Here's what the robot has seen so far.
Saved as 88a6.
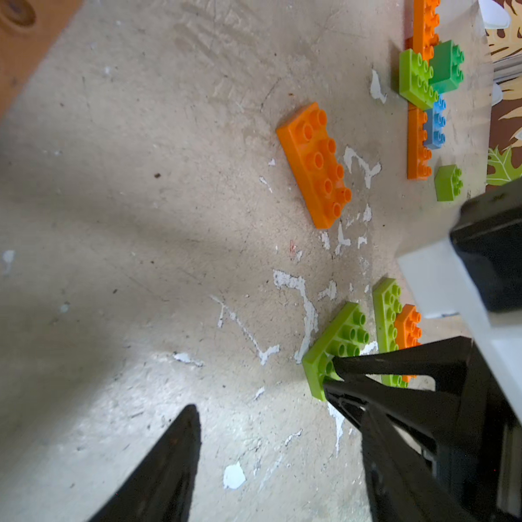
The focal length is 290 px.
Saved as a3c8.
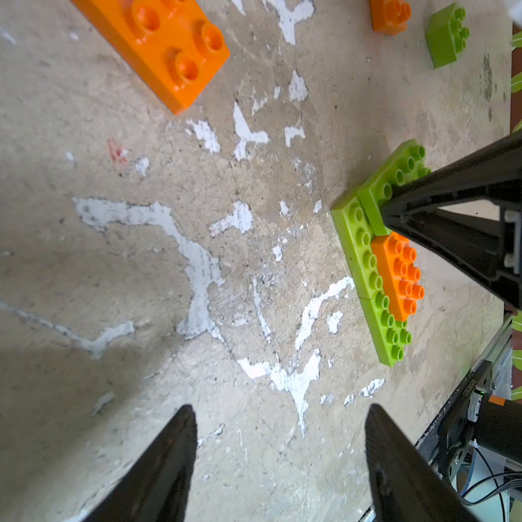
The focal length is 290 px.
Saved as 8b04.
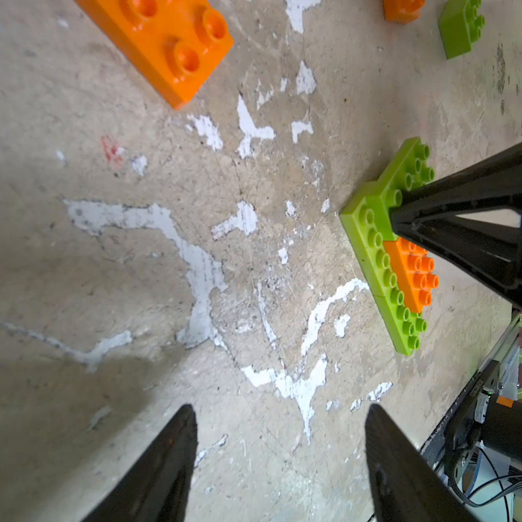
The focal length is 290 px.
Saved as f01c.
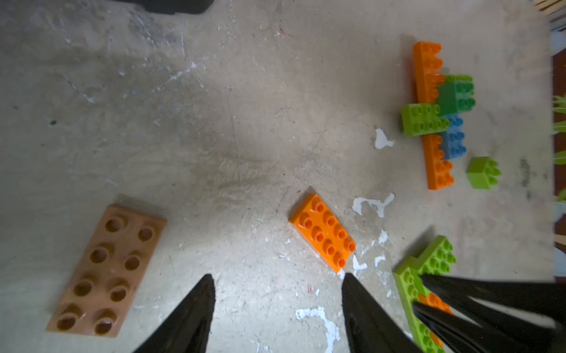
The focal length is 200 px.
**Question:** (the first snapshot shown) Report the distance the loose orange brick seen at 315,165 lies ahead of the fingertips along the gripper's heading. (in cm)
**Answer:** 11 cm

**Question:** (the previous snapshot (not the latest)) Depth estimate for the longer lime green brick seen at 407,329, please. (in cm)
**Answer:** 21 cm

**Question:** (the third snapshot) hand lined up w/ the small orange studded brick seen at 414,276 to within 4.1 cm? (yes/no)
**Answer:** No

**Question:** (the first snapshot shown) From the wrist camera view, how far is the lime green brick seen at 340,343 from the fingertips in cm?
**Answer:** 11 cm

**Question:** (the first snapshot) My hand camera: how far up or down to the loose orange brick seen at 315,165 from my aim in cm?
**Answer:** 6 cm up

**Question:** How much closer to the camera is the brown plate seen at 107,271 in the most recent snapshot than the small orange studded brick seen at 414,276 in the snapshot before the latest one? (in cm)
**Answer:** 9 cm

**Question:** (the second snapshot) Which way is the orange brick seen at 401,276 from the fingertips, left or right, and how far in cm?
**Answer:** 8 cm right

